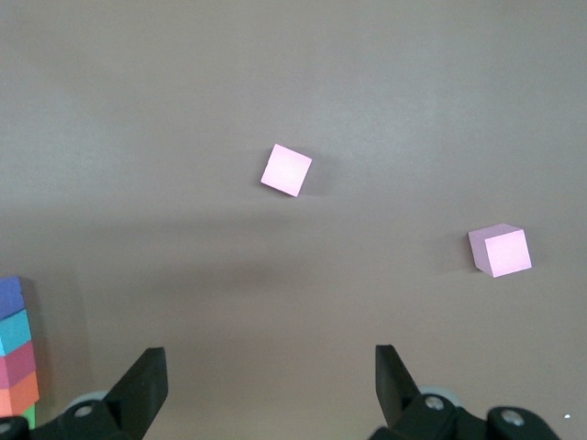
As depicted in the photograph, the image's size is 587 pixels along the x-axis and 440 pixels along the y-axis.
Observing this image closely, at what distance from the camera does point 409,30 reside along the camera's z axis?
54.8 cm

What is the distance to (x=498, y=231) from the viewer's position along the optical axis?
0.550 m

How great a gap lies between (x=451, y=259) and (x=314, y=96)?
0.354 metres

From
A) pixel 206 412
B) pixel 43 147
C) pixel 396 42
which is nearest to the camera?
pixel 396 42

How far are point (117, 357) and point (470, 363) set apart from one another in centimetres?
63.5

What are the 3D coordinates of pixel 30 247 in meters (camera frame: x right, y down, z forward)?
(-0.472, 0.047, 0.626)

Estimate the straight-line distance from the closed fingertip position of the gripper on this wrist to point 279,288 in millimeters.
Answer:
455

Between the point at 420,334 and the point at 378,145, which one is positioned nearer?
the point at 378,145

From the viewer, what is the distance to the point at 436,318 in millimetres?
611

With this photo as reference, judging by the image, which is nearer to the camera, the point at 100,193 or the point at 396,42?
the point at 396,42

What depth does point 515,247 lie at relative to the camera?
529mm

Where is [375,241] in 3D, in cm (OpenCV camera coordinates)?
(13.4, 3.4, 59.7)

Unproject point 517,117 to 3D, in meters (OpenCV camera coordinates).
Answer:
(0.353, -0.165, 0.559)

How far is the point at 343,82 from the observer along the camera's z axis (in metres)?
0.563

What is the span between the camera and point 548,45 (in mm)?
542

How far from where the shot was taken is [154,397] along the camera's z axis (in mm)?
137

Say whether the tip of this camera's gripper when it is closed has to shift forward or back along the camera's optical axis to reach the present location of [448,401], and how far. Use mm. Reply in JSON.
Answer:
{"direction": "back", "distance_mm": 59}

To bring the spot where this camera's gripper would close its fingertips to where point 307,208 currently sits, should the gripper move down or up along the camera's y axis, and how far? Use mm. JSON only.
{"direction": "up", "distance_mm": 81}

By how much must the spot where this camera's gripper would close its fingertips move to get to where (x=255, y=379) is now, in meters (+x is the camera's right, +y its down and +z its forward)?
(-0.062, 0.226, 0.477)

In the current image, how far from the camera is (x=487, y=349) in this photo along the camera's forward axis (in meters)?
0.615

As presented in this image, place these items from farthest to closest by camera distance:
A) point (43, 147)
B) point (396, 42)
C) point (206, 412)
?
point (206, 412) > point (43, 147) > point (396, 42)

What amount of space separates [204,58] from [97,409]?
0.569 m

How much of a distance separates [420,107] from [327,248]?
0.273m

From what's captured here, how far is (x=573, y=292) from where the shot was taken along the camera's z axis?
1.951 ft

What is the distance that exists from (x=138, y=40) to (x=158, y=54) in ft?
0.128

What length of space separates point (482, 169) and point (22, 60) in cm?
77.5

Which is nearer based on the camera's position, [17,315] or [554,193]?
[554,193]
